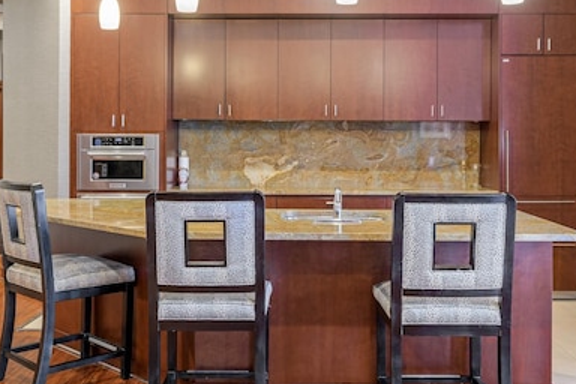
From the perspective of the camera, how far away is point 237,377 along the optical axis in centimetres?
267

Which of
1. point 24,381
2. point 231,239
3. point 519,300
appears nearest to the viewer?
point 231,239

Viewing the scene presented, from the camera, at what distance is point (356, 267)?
111 inches

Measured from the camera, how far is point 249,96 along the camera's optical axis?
5.07m

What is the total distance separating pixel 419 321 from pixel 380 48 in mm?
3107

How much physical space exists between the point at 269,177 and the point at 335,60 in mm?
1189

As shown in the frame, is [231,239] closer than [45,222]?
Yes

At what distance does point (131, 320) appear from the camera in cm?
317

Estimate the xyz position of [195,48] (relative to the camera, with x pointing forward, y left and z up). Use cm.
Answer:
(508, 75, 117)

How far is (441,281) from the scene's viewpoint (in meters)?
2.27

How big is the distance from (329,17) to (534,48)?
5.43 feet

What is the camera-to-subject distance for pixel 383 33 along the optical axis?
16.2 ft

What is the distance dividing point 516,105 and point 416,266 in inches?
117

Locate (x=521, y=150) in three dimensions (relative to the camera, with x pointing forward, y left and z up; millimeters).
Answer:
(4789, -1849, 325)

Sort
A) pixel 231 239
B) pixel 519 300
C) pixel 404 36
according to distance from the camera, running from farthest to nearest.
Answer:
pixel 404 36 → pixel 519 300 → pixel 231 239

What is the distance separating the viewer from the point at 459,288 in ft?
7.46

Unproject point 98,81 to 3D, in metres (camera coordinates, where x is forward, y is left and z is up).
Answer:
(5.02, 1.50, 0.88)

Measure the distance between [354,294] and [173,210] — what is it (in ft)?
3.16

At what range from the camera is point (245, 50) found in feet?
16.6

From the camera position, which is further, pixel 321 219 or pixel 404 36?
pixel 404 36

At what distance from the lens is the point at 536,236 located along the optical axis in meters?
2.42

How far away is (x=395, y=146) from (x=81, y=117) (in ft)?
8.54

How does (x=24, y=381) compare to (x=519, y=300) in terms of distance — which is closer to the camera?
(x=519, y=300)
